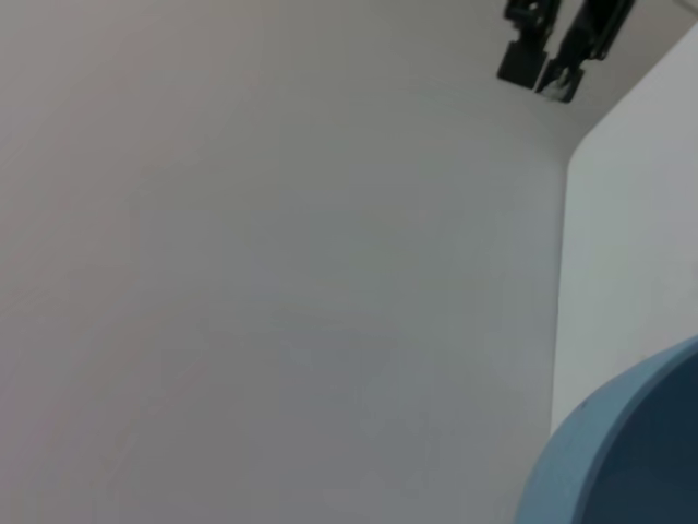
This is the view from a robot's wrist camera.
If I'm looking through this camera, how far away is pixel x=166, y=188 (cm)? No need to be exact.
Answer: ~50 cm
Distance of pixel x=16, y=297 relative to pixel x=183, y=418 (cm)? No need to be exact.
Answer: ~13 cm
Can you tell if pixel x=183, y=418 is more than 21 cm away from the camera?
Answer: yes
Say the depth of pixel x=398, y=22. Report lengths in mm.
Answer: ~687 mm
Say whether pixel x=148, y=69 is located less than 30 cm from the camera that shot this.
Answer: no
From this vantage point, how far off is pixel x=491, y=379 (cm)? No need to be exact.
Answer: ~51 cm
